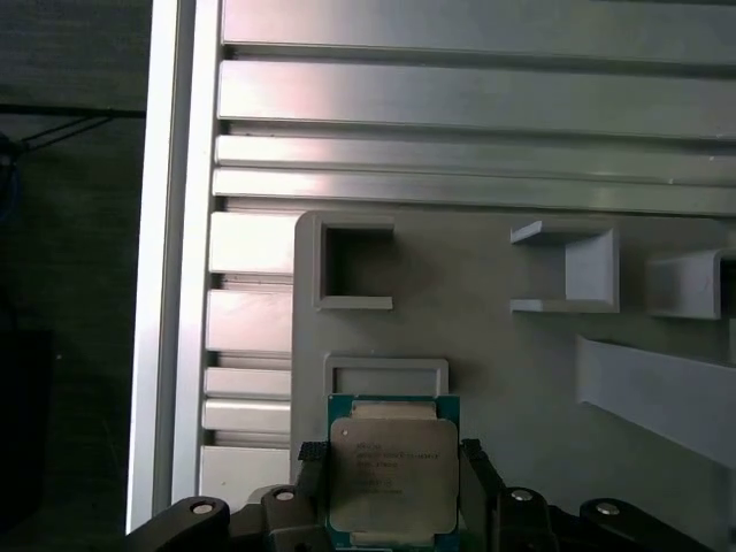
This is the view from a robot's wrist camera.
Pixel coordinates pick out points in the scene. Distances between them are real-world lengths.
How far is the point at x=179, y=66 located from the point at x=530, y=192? ~7.6 inches
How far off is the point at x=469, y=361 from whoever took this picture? ~8.9 inches
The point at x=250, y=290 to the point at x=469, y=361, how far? ~4.6 inches
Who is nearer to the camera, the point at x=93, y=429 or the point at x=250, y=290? The point at x=250, y=290
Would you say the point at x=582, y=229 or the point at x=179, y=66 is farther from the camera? The point at x=179, y=66
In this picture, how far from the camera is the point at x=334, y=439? ~5.9 inches
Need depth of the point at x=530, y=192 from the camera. ~9.2 inches
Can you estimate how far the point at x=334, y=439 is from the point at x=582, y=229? ~5.2 inches
